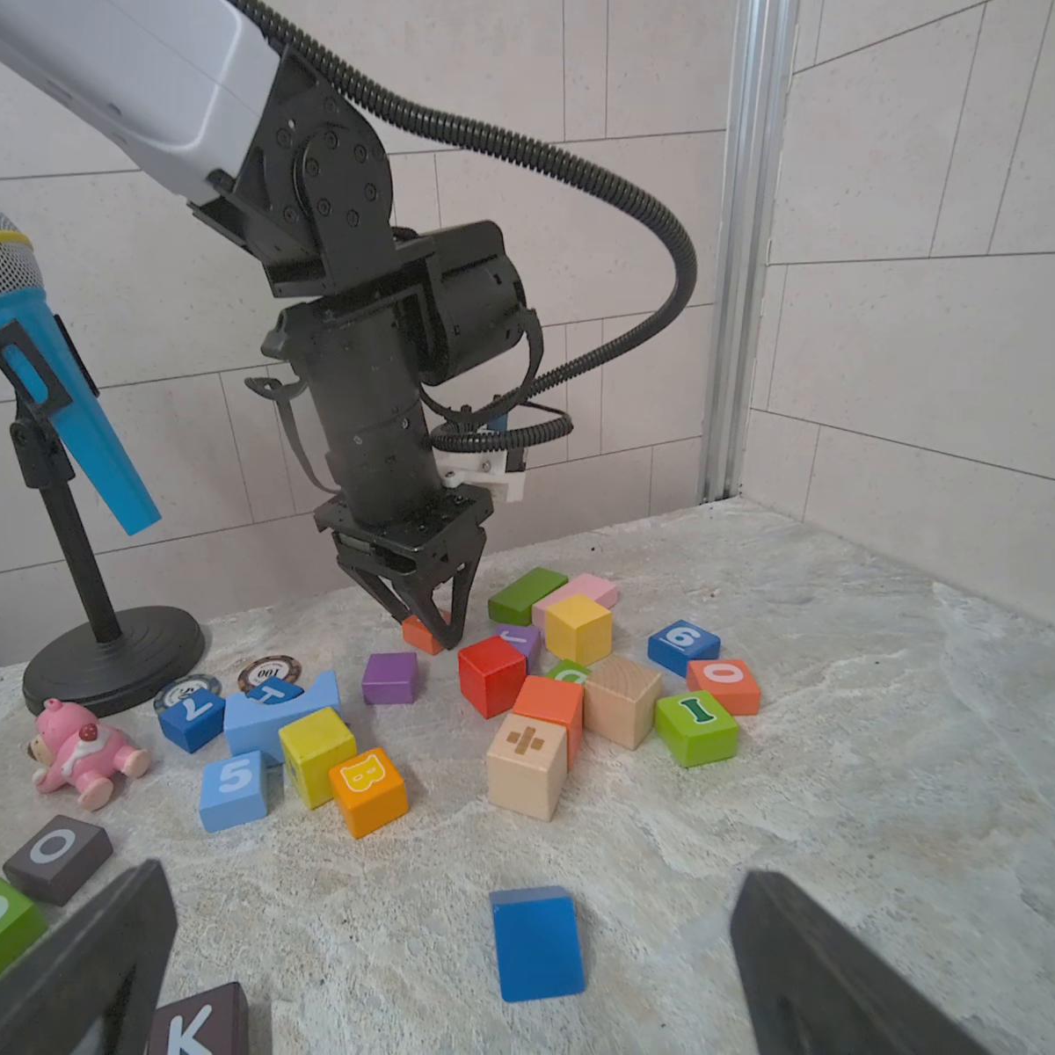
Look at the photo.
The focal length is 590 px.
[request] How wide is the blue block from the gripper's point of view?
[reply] 31 mm
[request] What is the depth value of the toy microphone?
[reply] 325 mm
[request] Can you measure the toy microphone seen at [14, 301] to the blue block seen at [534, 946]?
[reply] 394 mm
